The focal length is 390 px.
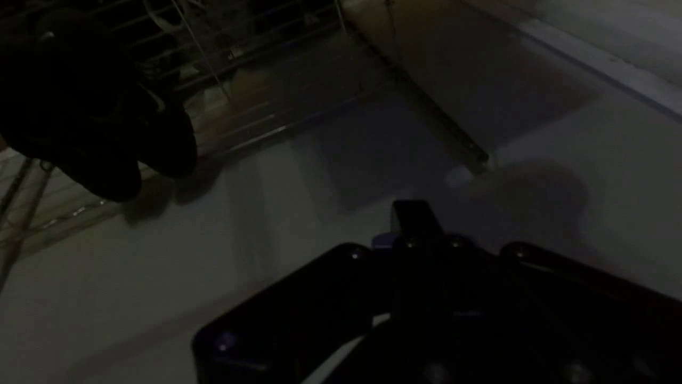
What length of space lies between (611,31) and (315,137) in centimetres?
57.5

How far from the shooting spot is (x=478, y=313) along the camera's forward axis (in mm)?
99

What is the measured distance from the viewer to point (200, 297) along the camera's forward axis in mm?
550

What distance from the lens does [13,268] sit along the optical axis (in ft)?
2.238

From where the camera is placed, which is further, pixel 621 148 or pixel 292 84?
pixel 292 84

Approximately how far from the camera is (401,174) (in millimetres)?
632

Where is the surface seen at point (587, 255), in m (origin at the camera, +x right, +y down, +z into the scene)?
(0.289, 0.073, 0.461)

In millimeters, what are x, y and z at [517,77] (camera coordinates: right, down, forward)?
(311, -208, 699)

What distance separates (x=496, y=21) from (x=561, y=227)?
20.74 inches

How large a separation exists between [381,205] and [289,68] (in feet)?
1.550

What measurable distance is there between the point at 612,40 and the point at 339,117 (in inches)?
19.92

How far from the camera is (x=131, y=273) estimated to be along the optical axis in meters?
0.609

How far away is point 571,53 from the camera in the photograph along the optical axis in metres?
0.692

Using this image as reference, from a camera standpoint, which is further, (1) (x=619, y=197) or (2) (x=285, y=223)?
(2) (x=285, y=223)

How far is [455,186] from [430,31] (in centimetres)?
45.5

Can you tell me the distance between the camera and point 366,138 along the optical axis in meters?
0.701

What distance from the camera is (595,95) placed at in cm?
61.7

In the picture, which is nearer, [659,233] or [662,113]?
[659,233]

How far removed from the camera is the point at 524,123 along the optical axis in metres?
0.625

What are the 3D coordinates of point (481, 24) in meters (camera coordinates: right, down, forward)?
(0.294, -0.359, 0.832)

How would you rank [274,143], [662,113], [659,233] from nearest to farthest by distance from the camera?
[659,233], [662,113], [274,143]

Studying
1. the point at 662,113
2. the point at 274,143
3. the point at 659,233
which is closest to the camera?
the point at 659,233

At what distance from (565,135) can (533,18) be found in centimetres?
34.8
